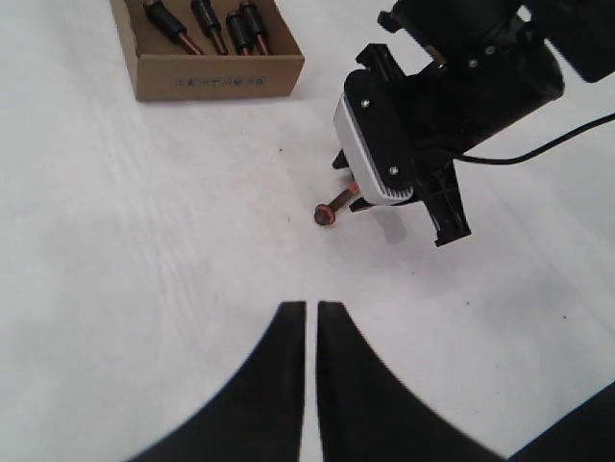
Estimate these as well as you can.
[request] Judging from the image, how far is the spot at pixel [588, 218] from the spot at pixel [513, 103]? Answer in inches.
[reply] 14.5 inches
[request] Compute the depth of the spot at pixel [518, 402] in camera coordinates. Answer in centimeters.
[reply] 40.0 centimeters
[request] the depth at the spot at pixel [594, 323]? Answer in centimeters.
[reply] 46.7 centimeters
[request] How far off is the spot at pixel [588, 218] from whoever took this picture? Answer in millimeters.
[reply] 550 millimeters
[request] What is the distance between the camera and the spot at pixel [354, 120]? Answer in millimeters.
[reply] 299 millimeters
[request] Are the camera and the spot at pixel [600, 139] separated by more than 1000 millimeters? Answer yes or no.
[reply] No
